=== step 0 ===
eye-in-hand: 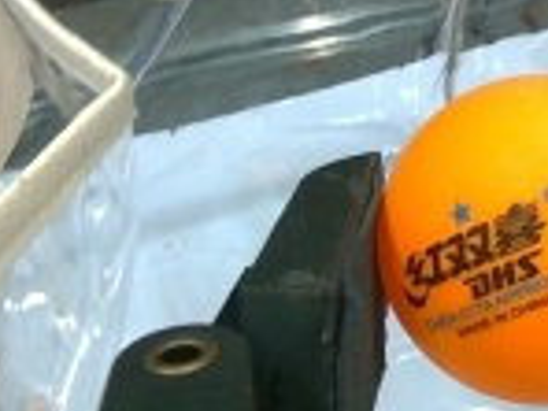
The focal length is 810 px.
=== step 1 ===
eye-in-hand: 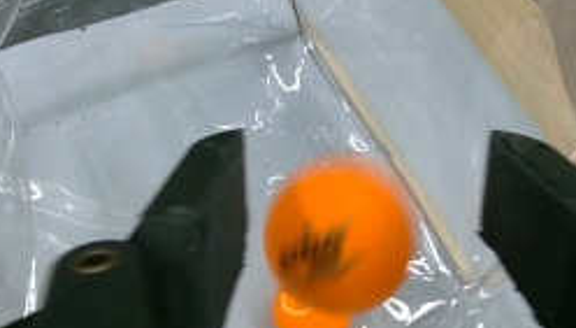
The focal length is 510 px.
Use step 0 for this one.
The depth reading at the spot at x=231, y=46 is 415 mm.
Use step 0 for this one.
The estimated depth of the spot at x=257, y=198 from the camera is 397 mm.
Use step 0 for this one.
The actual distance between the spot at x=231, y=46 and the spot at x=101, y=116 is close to 249 mm.
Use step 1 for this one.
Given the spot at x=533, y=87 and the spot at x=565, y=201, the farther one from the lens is the spot at x=533, y=87.
